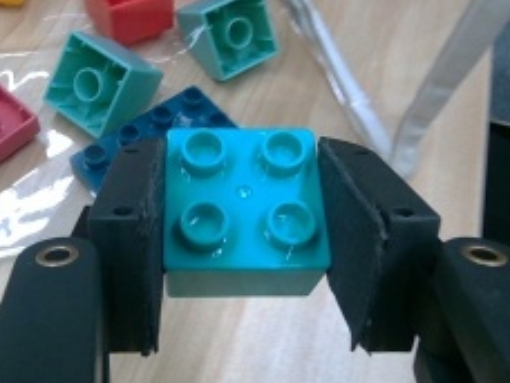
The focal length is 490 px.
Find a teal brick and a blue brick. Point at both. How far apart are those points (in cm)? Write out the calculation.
Teal brick: at (106, 81), depth ≈ 19.6 cm
Blue brick: at (247, 247), depth ≈ 10.4 cm
Gap across the image ≈ 7.6 cm
Depth gap = 19.6 - 10.4 = 9.2 cm
Straight-line distance = √(gap across the image² + depth gap²) = √(7.6² + 9.2²) = 11.9 cm
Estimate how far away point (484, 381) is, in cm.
6.0
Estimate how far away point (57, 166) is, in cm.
19.6
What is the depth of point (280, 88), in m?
0.230
